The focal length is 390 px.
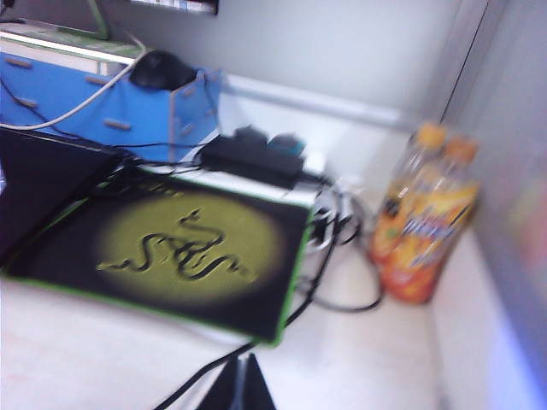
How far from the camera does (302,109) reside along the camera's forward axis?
71.4 cm

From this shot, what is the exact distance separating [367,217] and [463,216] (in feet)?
0.811

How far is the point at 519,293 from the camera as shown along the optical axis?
1.053 ft

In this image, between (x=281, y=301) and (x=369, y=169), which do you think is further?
(x=369, y=169)

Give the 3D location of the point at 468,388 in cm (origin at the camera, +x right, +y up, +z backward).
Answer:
(17.6, -17.1, -36.1)

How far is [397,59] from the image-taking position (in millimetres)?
664

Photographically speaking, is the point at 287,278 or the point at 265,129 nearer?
the point at 287,278

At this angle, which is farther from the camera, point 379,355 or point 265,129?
point 265,129

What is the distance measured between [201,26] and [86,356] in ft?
1.864

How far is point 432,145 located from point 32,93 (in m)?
0.574

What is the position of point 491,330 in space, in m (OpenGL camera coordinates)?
(0.190, -0.113, -0.347)

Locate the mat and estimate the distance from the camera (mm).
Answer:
(170, 257), 425 mm

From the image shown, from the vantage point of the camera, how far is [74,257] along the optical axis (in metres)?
0.403

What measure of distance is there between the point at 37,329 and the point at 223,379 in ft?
1.317

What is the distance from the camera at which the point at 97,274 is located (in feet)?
1.275

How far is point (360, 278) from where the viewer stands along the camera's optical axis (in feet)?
1.783

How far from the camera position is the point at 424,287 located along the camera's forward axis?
49.7 centimetres

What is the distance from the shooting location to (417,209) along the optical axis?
0.457m
